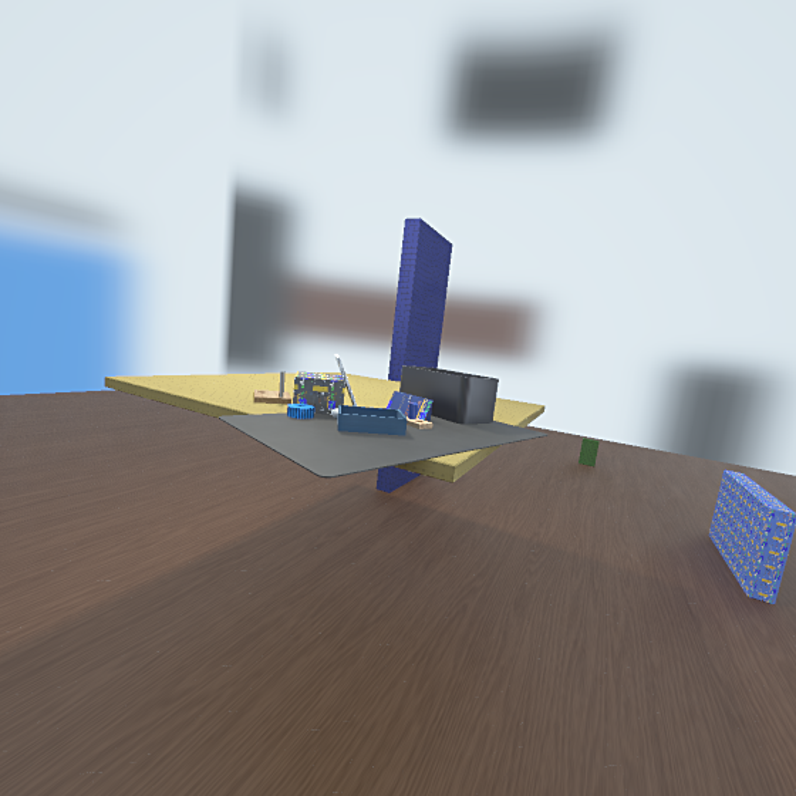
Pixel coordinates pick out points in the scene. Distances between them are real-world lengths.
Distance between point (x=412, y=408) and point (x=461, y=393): 13.1cm
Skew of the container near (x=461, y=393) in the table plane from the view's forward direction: 38°
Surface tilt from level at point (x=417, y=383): 90°
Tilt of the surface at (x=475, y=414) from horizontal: 90°
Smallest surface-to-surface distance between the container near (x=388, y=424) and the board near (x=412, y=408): 2.0cm
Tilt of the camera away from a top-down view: 82°
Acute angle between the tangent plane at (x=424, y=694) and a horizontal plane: 0°
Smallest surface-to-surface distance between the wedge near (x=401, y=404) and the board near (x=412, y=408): 3.1cm
